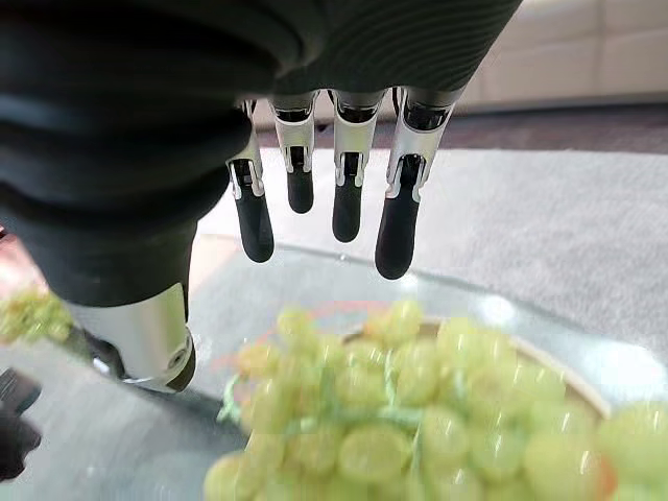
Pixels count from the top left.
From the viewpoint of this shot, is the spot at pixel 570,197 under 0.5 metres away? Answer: Nope.
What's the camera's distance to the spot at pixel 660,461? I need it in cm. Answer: Somewhere near 12.8 centimetres.
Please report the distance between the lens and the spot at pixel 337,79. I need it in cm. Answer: Estimated at 7.3 centimetres.
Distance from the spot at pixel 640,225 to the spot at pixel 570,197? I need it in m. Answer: Around 0.147 metres.
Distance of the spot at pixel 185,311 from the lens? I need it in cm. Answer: 9.8 centimetres from the camera.
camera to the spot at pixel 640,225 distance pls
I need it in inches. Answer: 24.8 inches.
